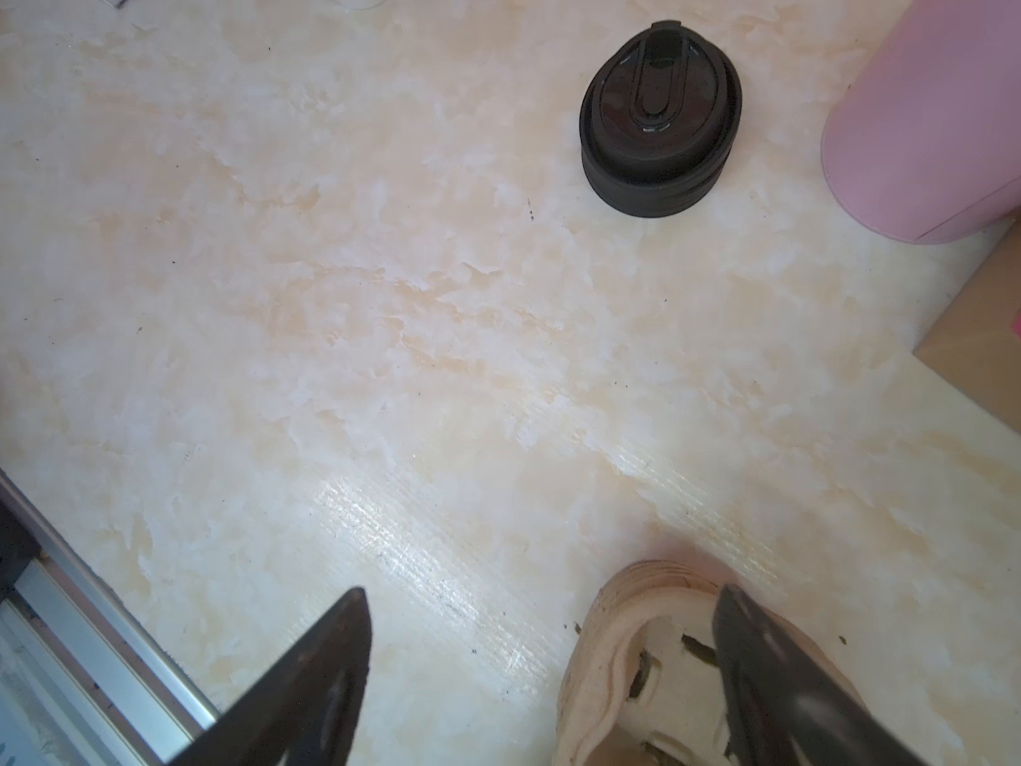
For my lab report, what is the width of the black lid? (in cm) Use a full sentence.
In reality, the black lid is 8.6 cm wide.

